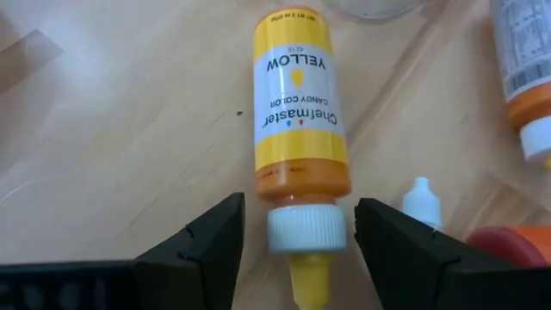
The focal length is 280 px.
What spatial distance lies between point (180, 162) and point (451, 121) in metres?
0.13

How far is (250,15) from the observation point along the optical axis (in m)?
0.15

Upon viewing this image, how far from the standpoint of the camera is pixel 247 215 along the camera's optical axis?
116 millimetres

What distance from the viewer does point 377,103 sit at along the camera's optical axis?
0.14 metres

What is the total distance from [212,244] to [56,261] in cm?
8.4

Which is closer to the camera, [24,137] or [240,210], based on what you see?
[240,210]

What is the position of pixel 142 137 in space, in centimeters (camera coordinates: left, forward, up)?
(6.1, 12.6, 0.9)

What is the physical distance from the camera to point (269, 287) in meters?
0.11

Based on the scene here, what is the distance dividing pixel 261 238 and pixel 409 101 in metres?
0.10

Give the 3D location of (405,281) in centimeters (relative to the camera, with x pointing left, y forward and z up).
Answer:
(-3.4, 7.3, -3.3)

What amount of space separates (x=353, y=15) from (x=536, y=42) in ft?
0.28

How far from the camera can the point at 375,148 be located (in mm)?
129

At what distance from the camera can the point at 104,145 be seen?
124mm

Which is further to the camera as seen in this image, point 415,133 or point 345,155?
point 415,133

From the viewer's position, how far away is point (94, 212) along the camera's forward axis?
0.11 meters

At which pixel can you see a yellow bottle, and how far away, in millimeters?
(299,112), 98 millimeters

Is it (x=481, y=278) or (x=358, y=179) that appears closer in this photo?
(x=481, y=278)

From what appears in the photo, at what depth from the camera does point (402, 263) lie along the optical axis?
7.5 centimetres
